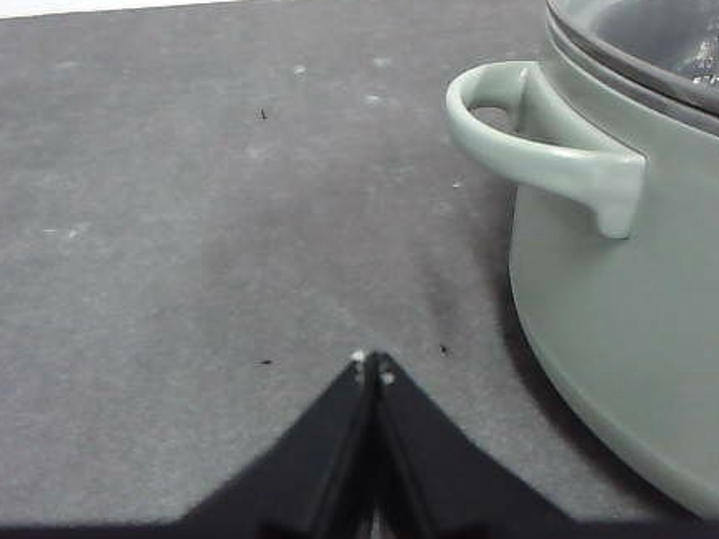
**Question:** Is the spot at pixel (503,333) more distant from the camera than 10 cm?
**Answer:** yes

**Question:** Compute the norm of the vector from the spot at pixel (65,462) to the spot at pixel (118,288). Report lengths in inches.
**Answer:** 4.0 in

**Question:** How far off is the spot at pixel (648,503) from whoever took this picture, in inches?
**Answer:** 9.8 in

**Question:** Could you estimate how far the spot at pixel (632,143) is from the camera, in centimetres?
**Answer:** 19.0 cm

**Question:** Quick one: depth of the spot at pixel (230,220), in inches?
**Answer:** 15.7 in

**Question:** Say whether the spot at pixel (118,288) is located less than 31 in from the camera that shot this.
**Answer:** yes

